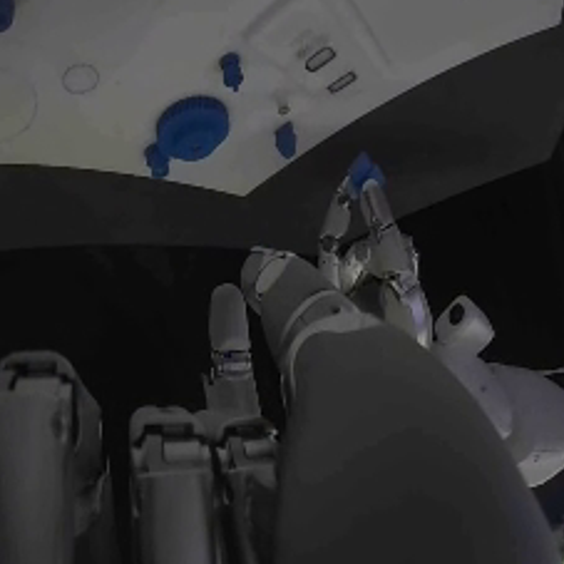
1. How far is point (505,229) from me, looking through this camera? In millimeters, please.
about 1208 millimeters
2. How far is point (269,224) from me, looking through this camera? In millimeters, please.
about 587 millimeters
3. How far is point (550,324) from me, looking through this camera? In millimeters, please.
about 1087 millimeters
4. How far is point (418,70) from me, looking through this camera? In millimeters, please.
about 283 millimeters
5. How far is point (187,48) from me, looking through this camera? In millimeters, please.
about 208 millimeters
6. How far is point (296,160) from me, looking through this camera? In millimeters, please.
about 404 millimeters
